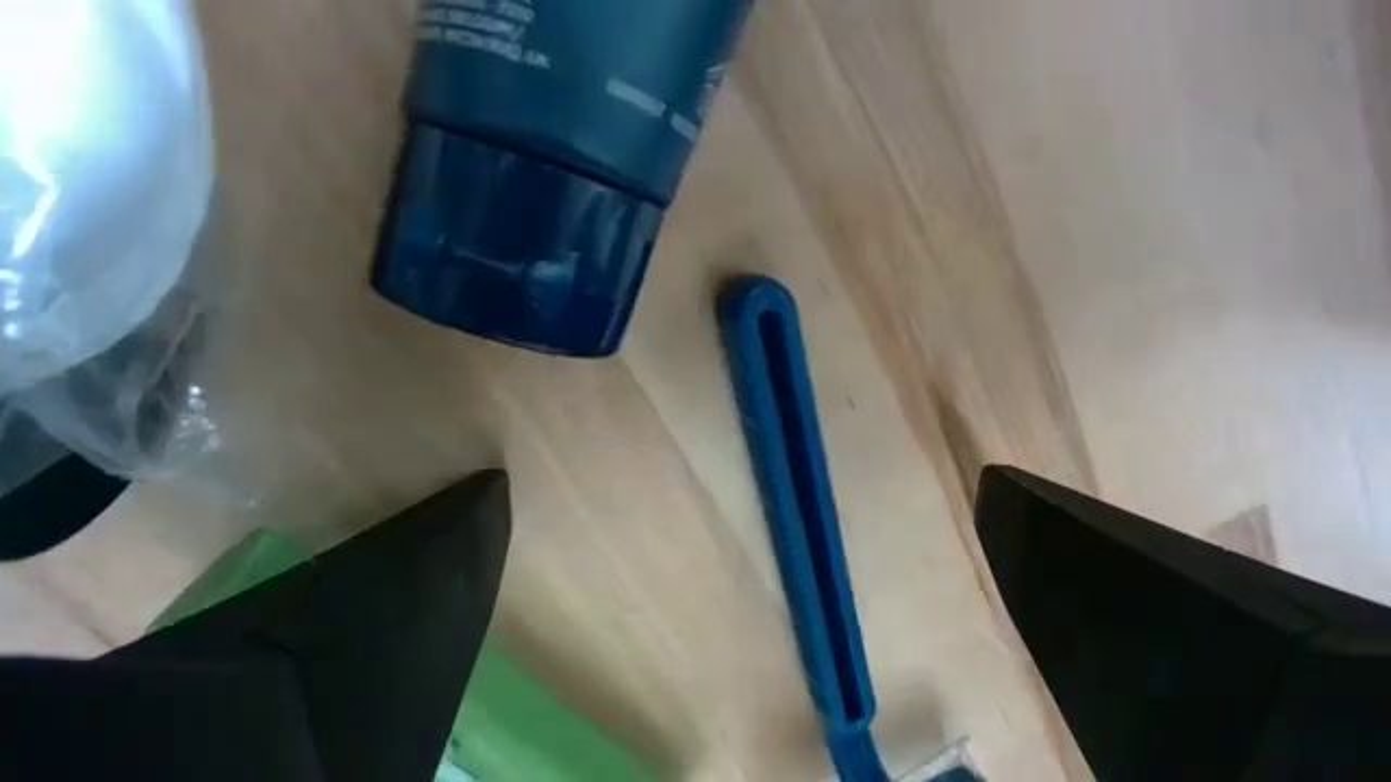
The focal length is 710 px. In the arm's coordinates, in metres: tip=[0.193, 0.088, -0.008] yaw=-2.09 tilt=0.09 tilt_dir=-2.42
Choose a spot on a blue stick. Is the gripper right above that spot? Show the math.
Blue stick: pixel (794, 522)
Going straight down, the gripper lands at: (755, 491)
Error right in the image ≈ 0.007 m
Error up in the image ≈ -0.005 m
Image right, in the arm's axes = (cos(yaw), sin(yaw)) = (cos(-2.09), sin(-2.09)) = (-0.496, -0.868)
Image up, in the arm's axes = (-sin(yaw), cos(yaw)) = (0.868, -0.496)
Move = error right × image right + error up × image up = 0.007 × (-0.496, -0.868) + (-0.005) × (0.868, -0.496) = (-0.008, -0.004) m
Target = tip + move = (0.193, 0.088) + (-0.008, -0.004) = (0.185, 0.084) m
Length of the move = √((-0.008)² + (-0.004)²) = 0.009 m
Lined up (within 0.02 m)? 0.009 < 0.02, so yes
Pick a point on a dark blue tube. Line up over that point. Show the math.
Dark blue tube: pixel (553, 150)
Going straight down, the gripper lands at: (755, 491)
Error right in the image ≈ -0.026 m
Error up in the image ≈ 0.053 m
Image right, in the arm's axes = (cos(yaw), sin(yaw)) = (cos(-2.09), sin(-2.09)) = (-0.496, -0.868)
Image up, in the arm's axes = (-sin(yaw), cos(yaw)) = (0.868, -0.496)
Move = error right × image right + error up × image up = -0.026 × (-0.496, -0.868) + 0.053 × (0.868, -0.496) = (0.059, -0.004) m
Target = tip + move = (0.193, 0.088) + (0.059, -0.004) = (0.252, 0.084) m
Length of the move = √(0.059² + (-0.004)²) = 0.059 m
Lined up to begin with (within 0.02 m)? 0.059 ≥ 0.02, so no
